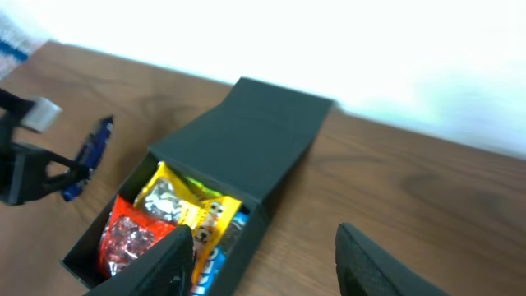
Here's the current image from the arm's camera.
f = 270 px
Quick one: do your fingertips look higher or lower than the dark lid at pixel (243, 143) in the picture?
The fingertips are lower in the picture.
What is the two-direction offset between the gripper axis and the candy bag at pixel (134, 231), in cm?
Move the gripper 16.4 centimeters left and 17.0 centimeters down.
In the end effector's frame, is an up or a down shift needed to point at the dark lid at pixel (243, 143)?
To aim directly at the dark lid at pixel (243, 143), the end effector must shift, in its own frame, down.
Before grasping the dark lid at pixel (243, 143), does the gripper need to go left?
Yep.
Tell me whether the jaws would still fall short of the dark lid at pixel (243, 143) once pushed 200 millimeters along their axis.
Yep.
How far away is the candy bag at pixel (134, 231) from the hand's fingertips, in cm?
My estimate: 30.5 centimeters.
